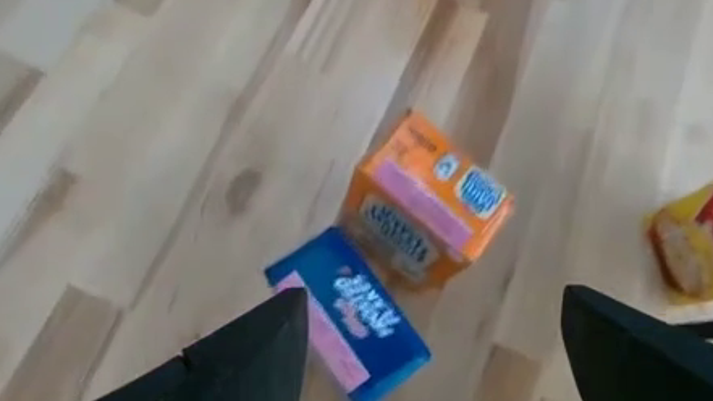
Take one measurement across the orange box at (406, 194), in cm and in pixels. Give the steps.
Real span ≈ 6.9 cm
Endpoints: (366, 158), (476, 256)
Apparent span = √((476 - 366)² + (256 - 158)²) = 147 px
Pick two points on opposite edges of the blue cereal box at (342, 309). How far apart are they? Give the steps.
Real span ≈ 7.2 cm
Endpoints: (298, 249), (398, 385)
Apparent span = √((398 - 298)² + (385 - 249)²) = 169 px
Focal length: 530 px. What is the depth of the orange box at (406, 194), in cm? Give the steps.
Depth = focal length · real span / apparent span = 530 · 6.9 / 147 = 24.9 cm
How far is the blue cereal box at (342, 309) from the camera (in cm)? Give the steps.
Depth = focal length · real span / apparent span = 530 · 7.2 / 169 = 22.6 cm
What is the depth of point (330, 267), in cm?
22.8
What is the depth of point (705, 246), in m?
0.349
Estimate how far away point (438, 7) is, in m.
0.428
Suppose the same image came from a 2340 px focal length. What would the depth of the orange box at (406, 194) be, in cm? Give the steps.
Depth = focal length · real span / apparent span = 2340 · 6.9 / 147 = 109.8 cm
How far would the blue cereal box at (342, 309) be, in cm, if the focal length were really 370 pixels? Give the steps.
Depth = focal length · real span / apparent span = 370 · 7.2 / 169 = 15.8 cm
